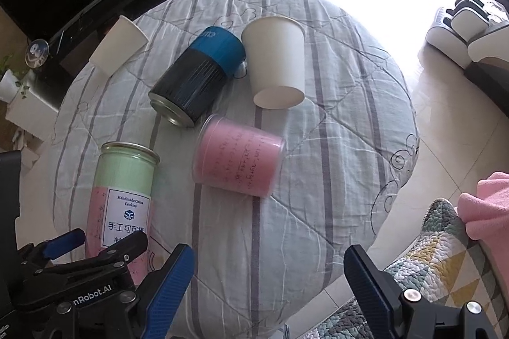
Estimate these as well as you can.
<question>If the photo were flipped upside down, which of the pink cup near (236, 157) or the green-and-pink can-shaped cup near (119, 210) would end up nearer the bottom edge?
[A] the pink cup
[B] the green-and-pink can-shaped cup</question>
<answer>A</answer>
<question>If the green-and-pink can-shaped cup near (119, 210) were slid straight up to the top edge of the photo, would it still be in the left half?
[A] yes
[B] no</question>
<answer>A</answer>
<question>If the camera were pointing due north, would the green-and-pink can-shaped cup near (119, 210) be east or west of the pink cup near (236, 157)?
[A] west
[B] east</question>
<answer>A</answer>
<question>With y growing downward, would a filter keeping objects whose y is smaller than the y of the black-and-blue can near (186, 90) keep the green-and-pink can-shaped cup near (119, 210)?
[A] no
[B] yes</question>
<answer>A</answer>
